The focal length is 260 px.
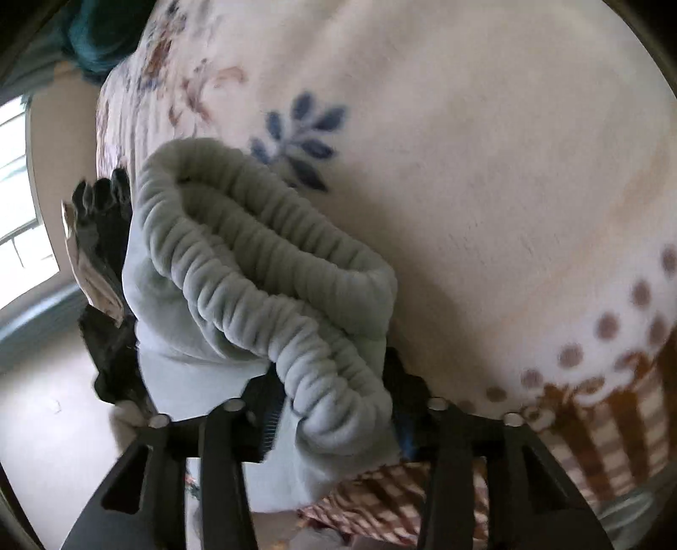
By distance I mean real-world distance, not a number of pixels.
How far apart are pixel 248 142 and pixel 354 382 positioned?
11.2 centimetres

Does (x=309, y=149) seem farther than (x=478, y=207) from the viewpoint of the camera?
Yes

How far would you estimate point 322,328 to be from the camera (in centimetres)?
8.5

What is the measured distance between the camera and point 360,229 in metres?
0.090

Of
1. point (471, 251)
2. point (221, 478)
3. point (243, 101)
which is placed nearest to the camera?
point (221, 478)

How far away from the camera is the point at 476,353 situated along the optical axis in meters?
0.079

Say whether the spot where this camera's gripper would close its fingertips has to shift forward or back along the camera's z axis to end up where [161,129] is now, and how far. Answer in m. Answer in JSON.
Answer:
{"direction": "forward", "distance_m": 0.028}

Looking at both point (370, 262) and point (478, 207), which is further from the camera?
point (370, 262)

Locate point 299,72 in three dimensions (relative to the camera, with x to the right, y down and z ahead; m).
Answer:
(-0.014, -0.081, 0.074)

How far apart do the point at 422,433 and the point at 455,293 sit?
45 millimetres

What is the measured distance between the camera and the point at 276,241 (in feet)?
0.283

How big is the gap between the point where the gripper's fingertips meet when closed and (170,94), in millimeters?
234

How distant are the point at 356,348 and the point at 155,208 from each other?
0.280 ft

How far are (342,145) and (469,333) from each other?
0.076 meters

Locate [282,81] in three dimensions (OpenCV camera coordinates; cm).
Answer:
(-2.2, -8.3, 7.9)

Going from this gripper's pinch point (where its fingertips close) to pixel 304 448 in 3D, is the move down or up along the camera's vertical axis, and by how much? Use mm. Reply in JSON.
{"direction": "down", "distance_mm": 24}

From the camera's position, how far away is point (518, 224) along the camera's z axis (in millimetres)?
56

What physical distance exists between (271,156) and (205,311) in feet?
0.230

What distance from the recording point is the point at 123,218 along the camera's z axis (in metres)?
0.332

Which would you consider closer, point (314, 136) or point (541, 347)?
point (541, 347)

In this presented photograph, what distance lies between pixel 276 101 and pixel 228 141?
0.040 m

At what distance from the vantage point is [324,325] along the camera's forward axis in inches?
3.39

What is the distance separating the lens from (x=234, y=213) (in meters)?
0.088

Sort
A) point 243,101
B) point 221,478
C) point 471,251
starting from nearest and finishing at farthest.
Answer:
1. point 221,478
2. point 471,251
3. point 243,101

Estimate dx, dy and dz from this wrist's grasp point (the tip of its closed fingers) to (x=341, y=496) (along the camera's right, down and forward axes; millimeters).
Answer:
(2, 164, 59)

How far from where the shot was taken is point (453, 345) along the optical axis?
8.3 cm

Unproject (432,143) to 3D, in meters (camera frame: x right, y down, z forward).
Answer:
(0.027, -0.040, 0.061)
